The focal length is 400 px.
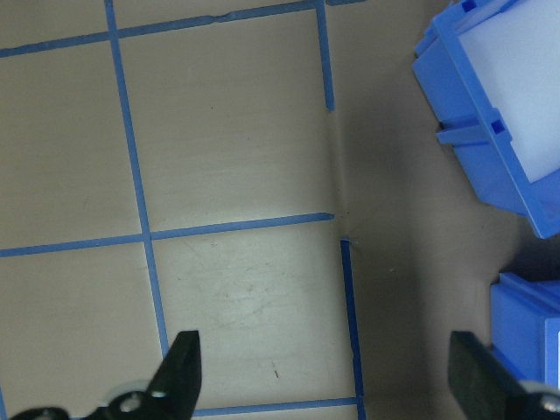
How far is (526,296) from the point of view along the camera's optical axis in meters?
0.431

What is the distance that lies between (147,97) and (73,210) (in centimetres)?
16.9

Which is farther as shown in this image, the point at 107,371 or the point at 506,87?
the point at 107,371

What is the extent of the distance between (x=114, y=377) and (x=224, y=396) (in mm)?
147

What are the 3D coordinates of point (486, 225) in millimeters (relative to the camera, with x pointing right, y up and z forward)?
(237, -17, 472)

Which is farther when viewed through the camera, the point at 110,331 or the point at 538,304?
the point at 110,331

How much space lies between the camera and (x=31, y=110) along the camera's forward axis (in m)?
0.493

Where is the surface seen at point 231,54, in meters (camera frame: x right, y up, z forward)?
(-0.060, 0.180, 0.468)

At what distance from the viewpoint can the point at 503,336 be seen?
45.9 centimetres

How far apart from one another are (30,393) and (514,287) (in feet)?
2.054

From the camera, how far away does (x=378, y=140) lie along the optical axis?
469 millimetres

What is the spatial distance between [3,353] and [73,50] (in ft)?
1.328

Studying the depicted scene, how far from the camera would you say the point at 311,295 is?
0.497m

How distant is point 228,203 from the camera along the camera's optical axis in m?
0.491

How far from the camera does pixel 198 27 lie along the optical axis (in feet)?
1.532

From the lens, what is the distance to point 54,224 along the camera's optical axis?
50.9 centimetres

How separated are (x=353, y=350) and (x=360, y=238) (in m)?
0.142

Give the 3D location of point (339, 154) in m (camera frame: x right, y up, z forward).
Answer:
(0.065, 0.066, 0.474)

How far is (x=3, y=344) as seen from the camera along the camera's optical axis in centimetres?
53.4

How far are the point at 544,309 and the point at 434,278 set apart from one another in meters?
0.118
